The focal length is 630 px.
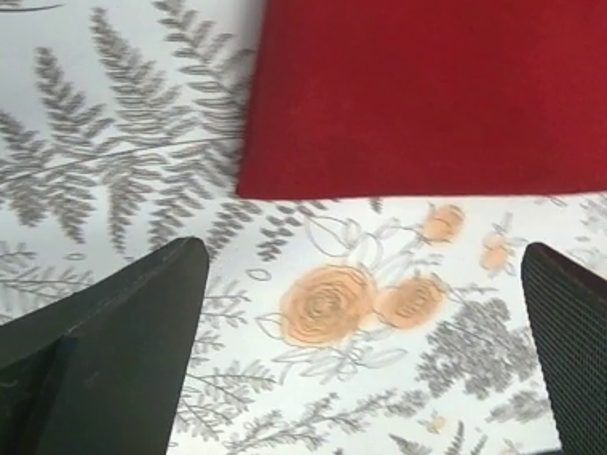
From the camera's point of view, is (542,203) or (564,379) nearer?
(564,379)

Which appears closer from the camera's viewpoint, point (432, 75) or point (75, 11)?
point (75, 11)

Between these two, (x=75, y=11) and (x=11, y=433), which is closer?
(x=11, y=433)

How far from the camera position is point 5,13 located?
0.16 metres

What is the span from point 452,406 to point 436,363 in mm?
38

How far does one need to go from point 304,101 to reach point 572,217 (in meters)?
0.16

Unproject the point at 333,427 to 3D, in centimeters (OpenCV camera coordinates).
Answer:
(1.4, 9.2, 29.6)

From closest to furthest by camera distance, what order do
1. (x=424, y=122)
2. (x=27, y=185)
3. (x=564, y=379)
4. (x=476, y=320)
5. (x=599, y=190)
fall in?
(x=564, y=379)
(x=27, y=185)
(x=424, y=122)
(x=599, y=190)
(x=476, y=320)

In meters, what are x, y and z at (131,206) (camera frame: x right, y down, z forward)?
(-0.053, -0.007, 0.202)

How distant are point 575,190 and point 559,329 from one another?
15.7cm

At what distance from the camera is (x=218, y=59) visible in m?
0.19

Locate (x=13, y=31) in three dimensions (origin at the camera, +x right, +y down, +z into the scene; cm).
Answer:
(-7.4, -5.1, 16.4)

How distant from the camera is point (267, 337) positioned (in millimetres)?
252

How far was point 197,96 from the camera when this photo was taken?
7.47 inches

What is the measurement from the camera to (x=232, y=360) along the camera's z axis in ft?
0.83

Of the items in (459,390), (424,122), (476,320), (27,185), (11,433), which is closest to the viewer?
(11,433)

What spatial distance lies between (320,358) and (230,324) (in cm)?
4.7

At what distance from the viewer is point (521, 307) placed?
0.30m

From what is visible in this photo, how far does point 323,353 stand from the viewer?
0.27 m

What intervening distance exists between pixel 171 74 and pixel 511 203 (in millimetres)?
153

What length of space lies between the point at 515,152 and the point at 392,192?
0.05 metres

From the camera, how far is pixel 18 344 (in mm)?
89

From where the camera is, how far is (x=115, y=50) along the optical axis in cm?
17.5
